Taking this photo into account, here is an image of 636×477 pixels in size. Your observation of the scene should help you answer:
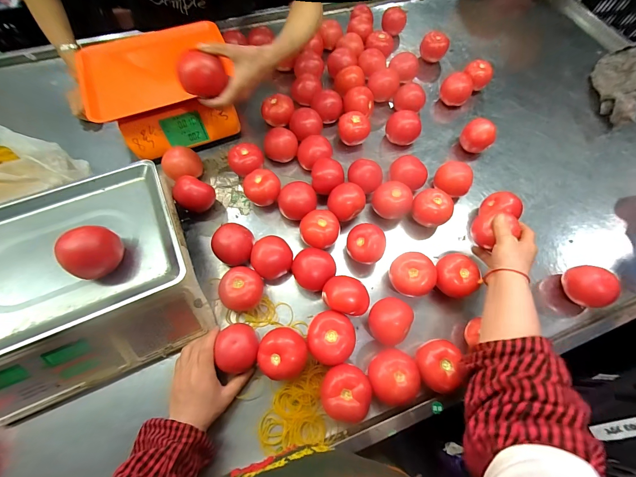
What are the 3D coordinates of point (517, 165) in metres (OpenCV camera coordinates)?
(0.473, -0.172, 0.654)

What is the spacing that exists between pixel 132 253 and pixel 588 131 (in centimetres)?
104.8

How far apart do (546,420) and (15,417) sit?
2.303 ft

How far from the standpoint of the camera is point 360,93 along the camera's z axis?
0.635 metres

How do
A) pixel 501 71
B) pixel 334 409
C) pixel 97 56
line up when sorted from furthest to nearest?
pixel 501 71
pixel 97 56
pixel 334 409

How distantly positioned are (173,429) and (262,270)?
0.821 ft

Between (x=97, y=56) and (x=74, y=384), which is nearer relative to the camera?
(x=74, y=384)

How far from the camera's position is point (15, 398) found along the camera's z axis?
0.409 metres

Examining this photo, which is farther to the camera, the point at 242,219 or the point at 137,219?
the point at 242,219

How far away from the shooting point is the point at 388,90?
68.3 centimetres

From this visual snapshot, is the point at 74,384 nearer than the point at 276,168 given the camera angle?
Yes

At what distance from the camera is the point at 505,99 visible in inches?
28.75

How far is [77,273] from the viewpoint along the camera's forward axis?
0.384m

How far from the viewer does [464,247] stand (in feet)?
1.824

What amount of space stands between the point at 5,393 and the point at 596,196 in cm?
115.3

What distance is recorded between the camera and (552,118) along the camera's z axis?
0.710 metres

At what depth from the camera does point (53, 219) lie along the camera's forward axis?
448 millimetres

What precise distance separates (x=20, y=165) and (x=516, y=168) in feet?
3.336

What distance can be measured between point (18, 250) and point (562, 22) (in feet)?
5.051

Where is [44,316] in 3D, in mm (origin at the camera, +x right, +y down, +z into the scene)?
(-387, 110, 389)

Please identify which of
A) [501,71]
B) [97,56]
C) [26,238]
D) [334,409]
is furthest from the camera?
[501,71]

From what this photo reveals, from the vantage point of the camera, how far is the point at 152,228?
44.8cm

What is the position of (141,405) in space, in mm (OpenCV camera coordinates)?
(-279, 263, 434)
